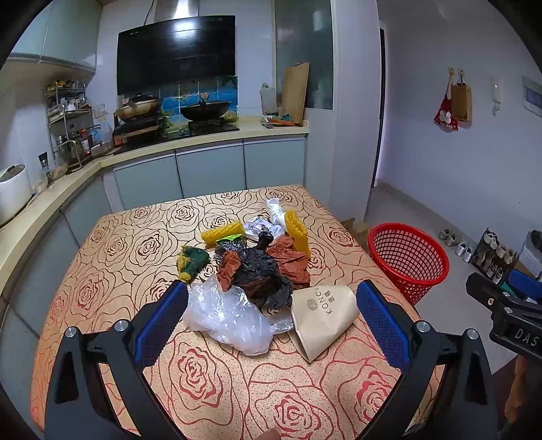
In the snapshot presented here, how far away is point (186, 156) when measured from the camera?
3.194 ft

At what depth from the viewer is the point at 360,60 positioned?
0.722 metres

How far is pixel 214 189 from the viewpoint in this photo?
112.3 cm

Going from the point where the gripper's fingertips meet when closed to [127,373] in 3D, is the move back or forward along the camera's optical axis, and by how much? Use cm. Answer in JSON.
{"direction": "back", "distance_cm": 9.0}

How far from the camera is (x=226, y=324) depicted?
0.664ft

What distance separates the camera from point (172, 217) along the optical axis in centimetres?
49.1

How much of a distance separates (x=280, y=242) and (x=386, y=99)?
2477mm

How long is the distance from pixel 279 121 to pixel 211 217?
90.0cm

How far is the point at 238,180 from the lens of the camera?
3.773 ft

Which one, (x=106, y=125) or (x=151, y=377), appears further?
(x=106, y=125)

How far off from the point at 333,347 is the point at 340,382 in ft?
0.164

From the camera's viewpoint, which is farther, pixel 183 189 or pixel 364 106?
pixel 183 189

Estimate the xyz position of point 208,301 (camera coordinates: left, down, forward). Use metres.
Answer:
(0.070, 0.087, 0.219)

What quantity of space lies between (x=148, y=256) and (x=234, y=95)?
1.436 meters

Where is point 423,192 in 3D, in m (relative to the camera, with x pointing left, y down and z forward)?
(-1.617, -0.342, 1.760)

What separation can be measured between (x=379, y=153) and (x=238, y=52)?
1.903m

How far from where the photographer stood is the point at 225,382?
0.184m

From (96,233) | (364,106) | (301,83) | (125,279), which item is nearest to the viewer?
(125,279)

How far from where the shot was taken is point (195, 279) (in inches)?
12.68

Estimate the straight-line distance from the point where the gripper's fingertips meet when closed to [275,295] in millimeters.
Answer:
111

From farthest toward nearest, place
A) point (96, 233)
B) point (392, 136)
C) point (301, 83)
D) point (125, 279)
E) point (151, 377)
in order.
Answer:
point (392, 136) → point (301, 83) → point (96, 233) → point (125, 279) → point (151, 377)

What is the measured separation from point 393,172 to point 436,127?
2.684ft

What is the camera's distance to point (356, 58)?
0.711 metres

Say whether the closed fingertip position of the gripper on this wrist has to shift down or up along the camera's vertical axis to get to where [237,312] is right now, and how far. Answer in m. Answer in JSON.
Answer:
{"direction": "down", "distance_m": 0.058}

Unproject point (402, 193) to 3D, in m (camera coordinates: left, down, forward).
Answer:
(-1.509, -0.361, 2.023)

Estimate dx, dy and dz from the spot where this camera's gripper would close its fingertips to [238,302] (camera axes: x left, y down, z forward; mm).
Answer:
(33, 47, 80)

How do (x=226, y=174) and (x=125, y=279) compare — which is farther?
(x=226, y=174)
